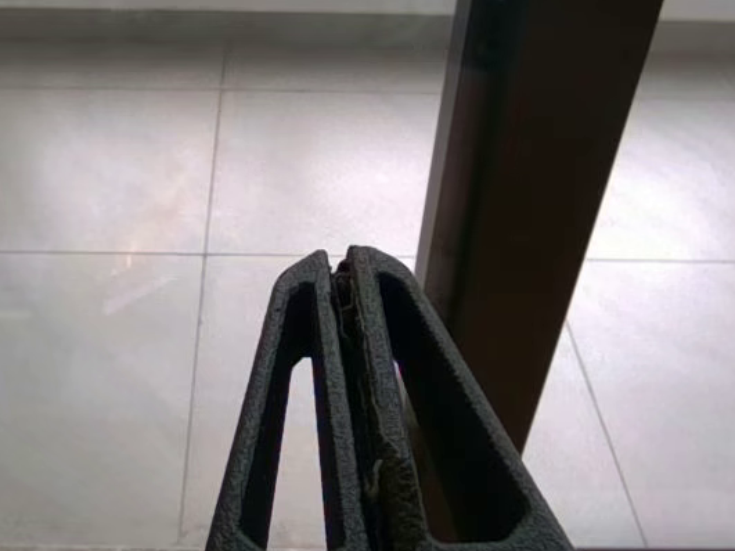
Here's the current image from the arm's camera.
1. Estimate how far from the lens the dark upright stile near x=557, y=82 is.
Around 0.58 m
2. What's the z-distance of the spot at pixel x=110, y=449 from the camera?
Around 1.21 m
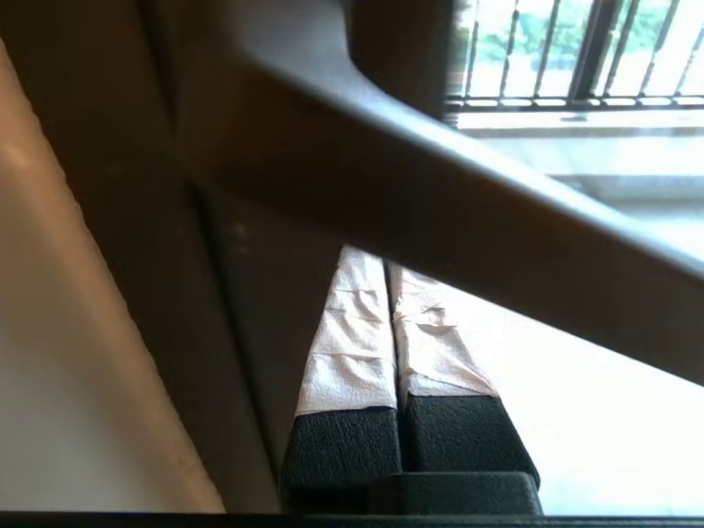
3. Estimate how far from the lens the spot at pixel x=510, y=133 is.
Around 1.76 m
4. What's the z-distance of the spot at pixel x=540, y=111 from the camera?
Around 1.81 m
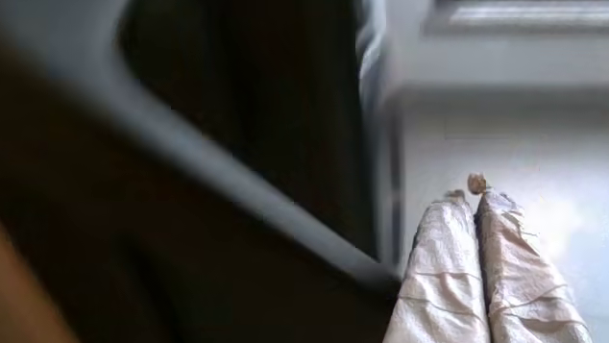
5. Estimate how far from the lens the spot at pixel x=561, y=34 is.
Around 1.69 m
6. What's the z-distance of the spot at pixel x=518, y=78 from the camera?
Around 1.78 m
